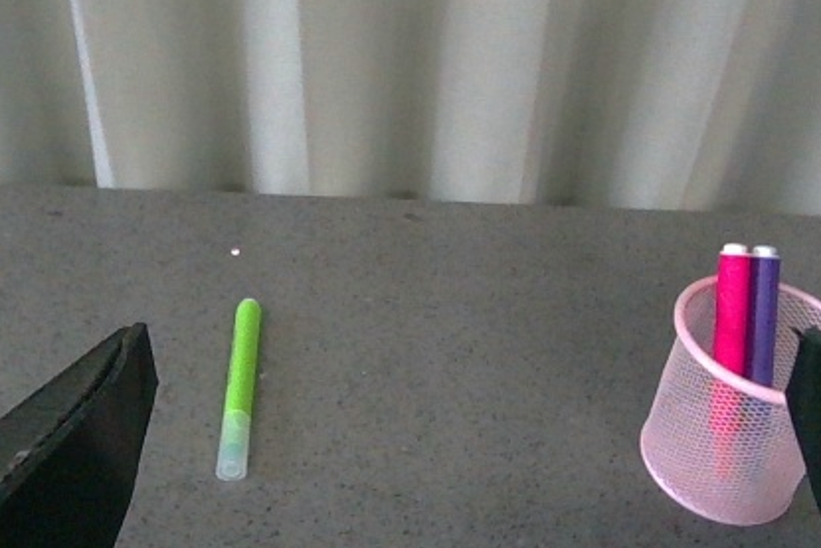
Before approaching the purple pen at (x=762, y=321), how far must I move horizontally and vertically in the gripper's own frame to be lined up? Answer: 171 mm to the right and 174 mm down
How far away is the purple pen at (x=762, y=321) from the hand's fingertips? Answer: ~328 mm
